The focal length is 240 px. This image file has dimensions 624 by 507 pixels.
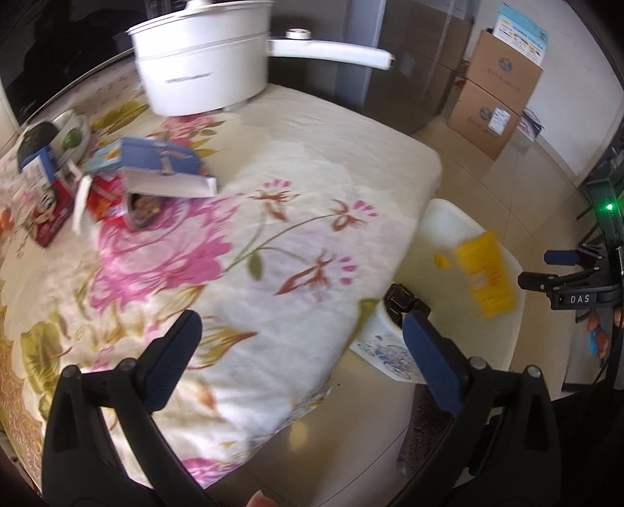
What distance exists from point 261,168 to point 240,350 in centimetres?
18.4

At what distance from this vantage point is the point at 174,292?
171 millimetres

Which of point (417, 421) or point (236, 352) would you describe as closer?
point (236, 352)

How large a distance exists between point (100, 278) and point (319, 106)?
1.237 feet

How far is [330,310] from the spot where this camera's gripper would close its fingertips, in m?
0.047

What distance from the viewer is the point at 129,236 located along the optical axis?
0.194m

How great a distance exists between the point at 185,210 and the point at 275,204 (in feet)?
0.293

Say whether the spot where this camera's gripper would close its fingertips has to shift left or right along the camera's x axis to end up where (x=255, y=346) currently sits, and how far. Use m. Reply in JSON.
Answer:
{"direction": "left", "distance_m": 0.032}

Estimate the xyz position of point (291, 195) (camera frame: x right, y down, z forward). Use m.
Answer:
(-0.010, -0.048, 0.228)

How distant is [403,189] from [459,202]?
0.606m

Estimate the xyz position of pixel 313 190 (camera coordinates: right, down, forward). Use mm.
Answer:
(12, -55, 234)

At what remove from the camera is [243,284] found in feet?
0.587

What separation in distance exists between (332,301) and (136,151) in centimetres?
20.9

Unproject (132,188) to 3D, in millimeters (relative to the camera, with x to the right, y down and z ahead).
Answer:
(-138, -47, 157)

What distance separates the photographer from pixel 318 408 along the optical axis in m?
0.384

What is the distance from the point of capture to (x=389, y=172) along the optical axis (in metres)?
0.257

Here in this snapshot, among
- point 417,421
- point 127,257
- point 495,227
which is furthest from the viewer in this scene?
point 495,227

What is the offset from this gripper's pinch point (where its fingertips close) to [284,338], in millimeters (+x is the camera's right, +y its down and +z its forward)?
(-11, 30, 28)

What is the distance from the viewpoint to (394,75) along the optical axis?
0.418 metres

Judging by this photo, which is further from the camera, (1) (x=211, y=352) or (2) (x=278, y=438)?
(2) (x=278, y=438)

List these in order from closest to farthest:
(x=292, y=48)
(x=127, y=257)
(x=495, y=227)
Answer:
1. (x=127, y=257)
2. (x=292, y=48)
3. (x=495, y=227)

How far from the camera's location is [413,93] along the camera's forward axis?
0.553 m

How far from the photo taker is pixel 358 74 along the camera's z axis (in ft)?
1.238

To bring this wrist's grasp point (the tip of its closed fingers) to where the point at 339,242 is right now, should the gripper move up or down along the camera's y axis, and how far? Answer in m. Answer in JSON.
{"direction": "up", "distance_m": 0.038}

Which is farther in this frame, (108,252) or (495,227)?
(495,227)

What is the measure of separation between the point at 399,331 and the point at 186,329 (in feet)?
0.648

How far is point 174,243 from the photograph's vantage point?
19.3cm
